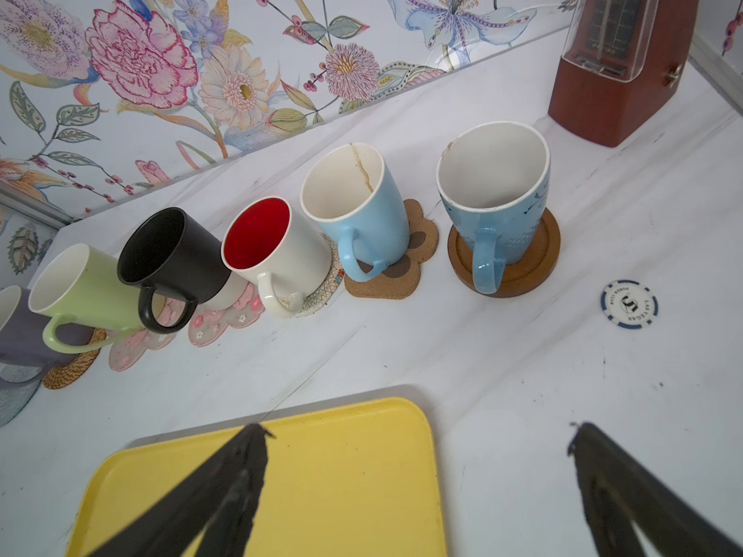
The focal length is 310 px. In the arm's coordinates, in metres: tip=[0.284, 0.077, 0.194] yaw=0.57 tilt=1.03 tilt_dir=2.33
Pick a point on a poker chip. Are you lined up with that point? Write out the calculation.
Poker chip: pixel (630, 306)
Going straight down, the gripper lands at: (486, 452)
Gap right in the picture ≈ 0.130 m
Gap up in the picture ≈ 0.096 m
Picture right, in the arm's axes = (cos(yaw), sin(yaw)) = (cos(0.57), sin(0.57)) = (0.842, 0.540)
Picture up, in the arm's axes = (-sin(yaw), cos(yaw)) = (-0.540, 0.842)
Move = gap right × picture right + gap up × picture up = 0.130 × (0.842, 0.540) + 0.096 × (-0.540, 0.842) = (0.058, 0.151) m
Goal = tip + move = (0.284, 0.077) + (0.058, 0.151) = (0.342, 0.228) m
Distance to move = √(0.058² + 0.151²) = 0.162 m
Lined up (within 0.02 m)? 0.162 ≥ 0.02, so no
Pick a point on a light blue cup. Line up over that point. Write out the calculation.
Light blue cup: pixel (364, 217)
Going straight down, the gripper lands at: (486, 452)
Gap right in the picture ≈ -0.069 m
Gap up in the picture ≈ 0.159 m
Picture right, in the arm's axes = (cos(yaw), sin(yaw)) = (cos(0.57), sin(0.57)) = (0.842, 0.540)
Picture up, in the arm's axes = (-sin(yaw), cos(yaw)) = (-0.540, 0.842)
Move = gap right × picture right + gap up × picture up = -0.069 × (0.842, 0.540) + 0.159 × (-0.540, 0.842) = (-0.144, 0.097) m
Goal = tip + move = (0.284, 0.077) + (-0.144, 0.097) = (0.140, 0.174) m
Distance to move = √((-0.144)² + 0.097²) = 0.174 m
Lined up already (within 0.02 m)? 0.174 ≥ 0.02, so no
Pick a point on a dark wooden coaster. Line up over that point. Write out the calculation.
Dark wooden coaster: pixel (528, 273)
Going straight down, the gripper lands at: (486, 452)
Gap right in the picture ≈ 0.056 m
Gap up in the picture ≈ 0.134 m
Picture right, in the arm's axes = (cos(yaw), sin(yaw)) = (cos(0.57), sin(0.57)) = (0.842, 0.540)
Picture up, in the arm's axes = (-sin(yaw), cos(yaw)) = (-0.540, 0.842)
Move = gap right × picture right + gap up × picture up = 0.056 × (0.842, 0.540) + 0.134 × (-0.540, 0.842) = (-0.025, 0.143) m
Goal = tip + move = (0.284, 0.077) + (-0.025, 0.143) = (0.259, 0.220) m
Distance to move = √((-0.025)² + 0.143²) = 0.145 m
Lined up already (within 0.02 m)? 0.145 ≥ 0.02, so no
